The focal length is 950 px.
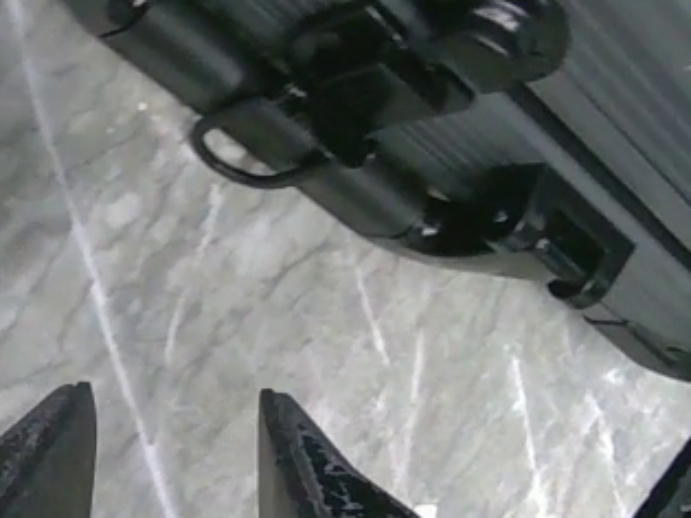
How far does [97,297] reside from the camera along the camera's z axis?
22.1cm

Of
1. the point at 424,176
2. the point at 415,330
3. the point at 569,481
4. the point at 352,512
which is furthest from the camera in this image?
the point at 569,481

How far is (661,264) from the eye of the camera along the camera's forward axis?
24.5cm

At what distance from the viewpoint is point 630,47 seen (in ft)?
0.60

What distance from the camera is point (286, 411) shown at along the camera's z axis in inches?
5.15

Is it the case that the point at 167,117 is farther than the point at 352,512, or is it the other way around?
the point at 167,117

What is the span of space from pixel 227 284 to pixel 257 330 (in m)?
0.02

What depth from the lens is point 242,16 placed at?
0.677 ft

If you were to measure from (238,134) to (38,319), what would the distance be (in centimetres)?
6.5

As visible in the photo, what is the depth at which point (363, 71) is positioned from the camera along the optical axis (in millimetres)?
192

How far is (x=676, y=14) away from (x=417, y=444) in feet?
0.51

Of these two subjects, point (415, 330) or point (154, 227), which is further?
point (415, 330)

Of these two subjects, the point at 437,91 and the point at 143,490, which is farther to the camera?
the point at 143,490

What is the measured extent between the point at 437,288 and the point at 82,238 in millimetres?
113

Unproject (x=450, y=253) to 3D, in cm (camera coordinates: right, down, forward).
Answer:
(2.5, -0.1, 24.2)

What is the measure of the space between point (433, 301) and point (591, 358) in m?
0.07

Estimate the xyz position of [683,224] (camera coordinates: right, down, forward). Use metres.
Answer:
(0.075, -0.007, 0.228)

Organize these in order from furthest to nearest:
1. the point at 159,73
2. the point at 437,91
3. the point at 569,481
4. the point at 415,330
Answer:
the point at 569,481 → the point at 415,330 → the point at 159,73 → the point at 437,91

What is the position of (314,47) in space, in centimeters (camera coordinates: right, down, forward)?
(-0.7, -4.4, 20.2)

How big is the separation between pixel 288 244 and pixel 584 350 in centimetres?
12.4

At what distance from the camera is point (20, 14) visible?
208mm

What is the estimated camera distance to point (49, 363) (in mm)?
215

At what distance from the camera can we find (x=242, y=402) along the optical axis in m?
0.25
